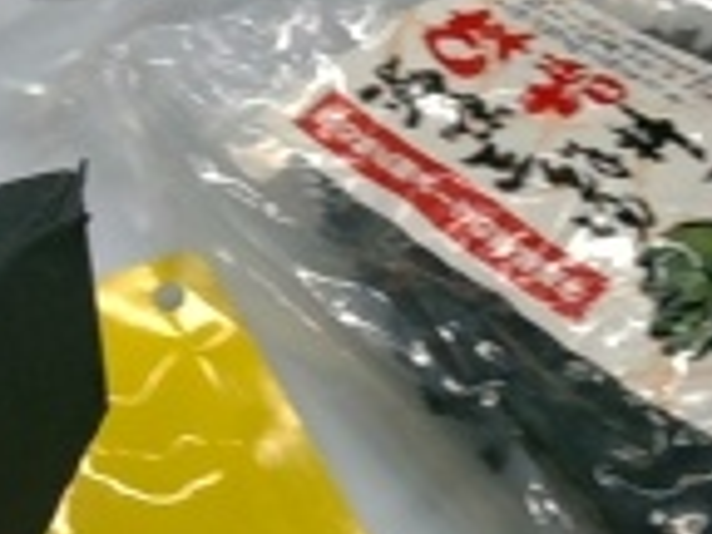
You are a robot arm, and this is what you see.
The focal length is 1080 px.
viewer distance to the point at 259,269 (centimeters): 25
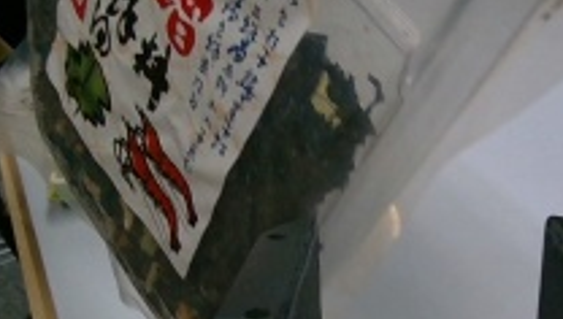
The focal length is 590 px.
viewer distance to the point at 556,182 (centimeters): 35
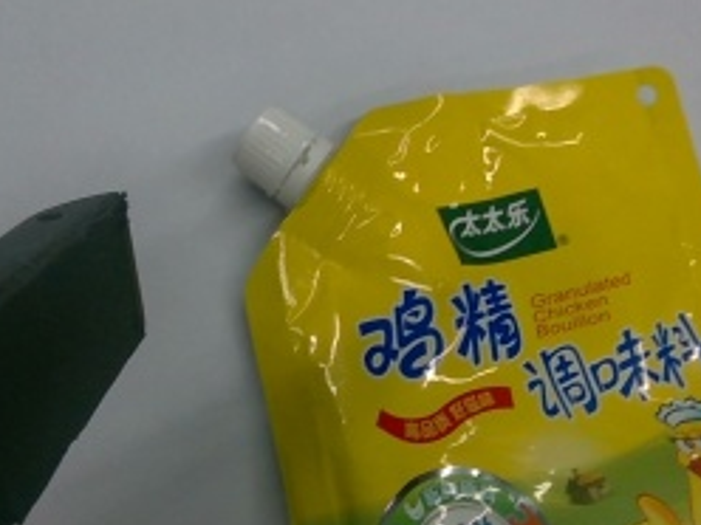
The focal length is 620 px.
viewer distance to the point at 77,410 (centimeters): 8
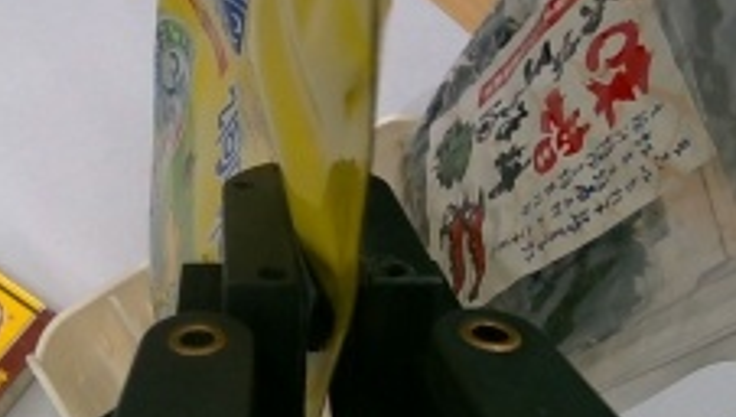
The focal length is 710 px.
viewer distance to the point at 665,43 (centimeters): 20
